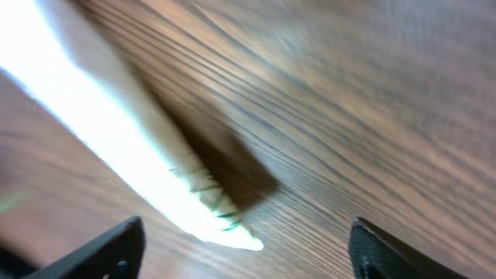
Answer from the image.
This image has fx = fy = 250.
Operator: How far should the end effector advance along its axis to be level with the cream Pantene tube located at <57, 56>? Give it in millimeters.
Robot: 73
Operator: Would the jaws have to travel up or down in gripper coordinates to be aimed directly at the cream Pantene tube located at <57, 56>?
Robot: up
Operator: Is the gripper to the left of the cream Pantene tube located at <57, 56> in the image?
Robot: No
